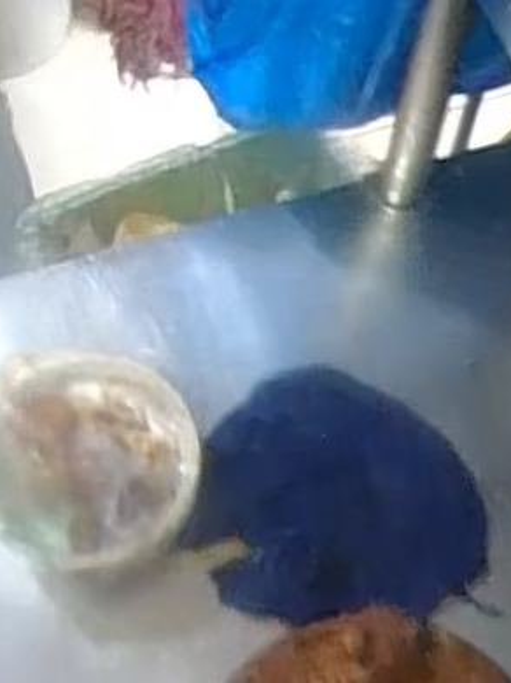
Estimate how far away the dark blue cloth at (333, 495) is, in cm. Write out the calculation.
Edge pixels: (177, 538), (488, 538)
Real span: about 22.1 cm
Span in the image = 488 - 177 = 311 px
Focal length: about 1090 px
Distance = focal length * real span / span in the image = 1090 * 22.1 / 311 = 77.5 cm
